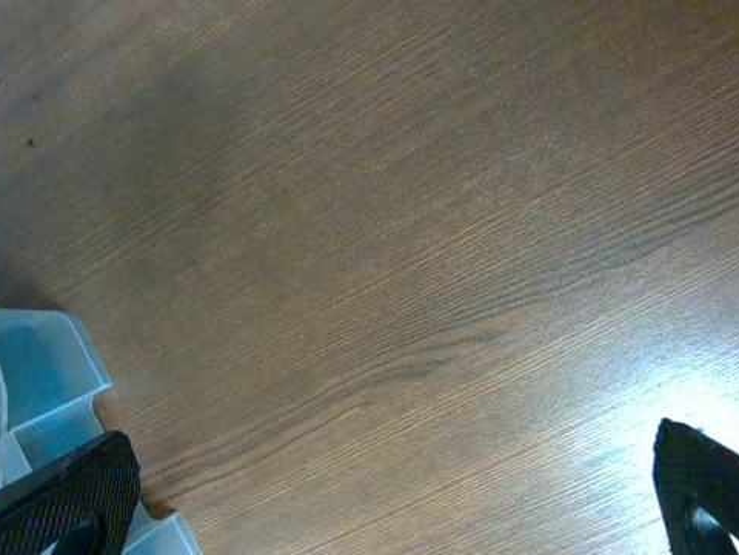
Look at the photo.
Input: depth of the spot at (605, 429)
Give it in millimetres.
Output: 319
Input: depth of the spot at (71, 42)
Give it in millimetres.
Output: 363
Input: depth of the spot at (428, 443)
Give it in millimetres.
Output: 333
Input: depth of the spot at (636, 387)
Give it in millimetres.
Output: 316
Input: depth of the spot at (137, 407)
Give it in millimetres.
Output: 360
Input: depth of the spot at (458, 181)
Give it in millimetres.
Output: 329
